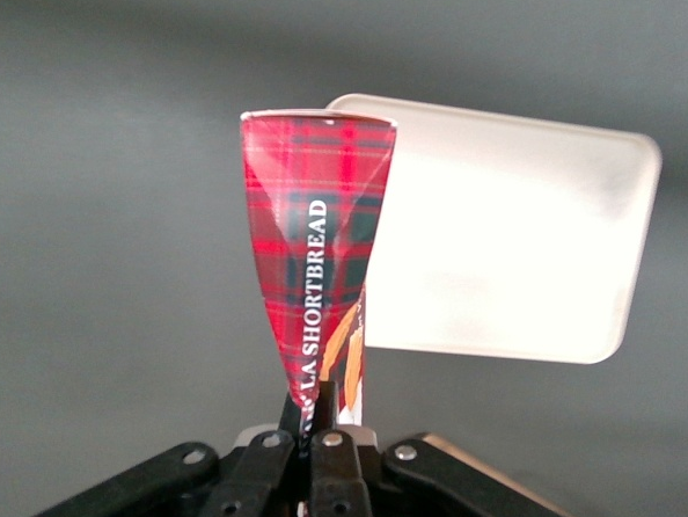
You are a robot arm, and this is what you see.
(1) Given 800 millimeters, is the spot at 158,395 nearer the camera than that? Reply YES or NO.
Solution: YES
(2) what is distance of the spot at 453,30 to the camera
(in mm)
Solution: It's 463 millimeters away.
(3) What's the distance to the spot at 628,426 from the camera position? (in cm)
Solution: Roughly 55.7 centimeters from the viewpoint.
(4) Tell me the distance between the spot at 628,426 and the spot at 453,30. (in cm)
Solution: Just about 51.4 centimeters.
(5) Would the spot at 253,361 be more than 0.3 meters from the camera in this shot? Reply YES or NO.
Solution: YES
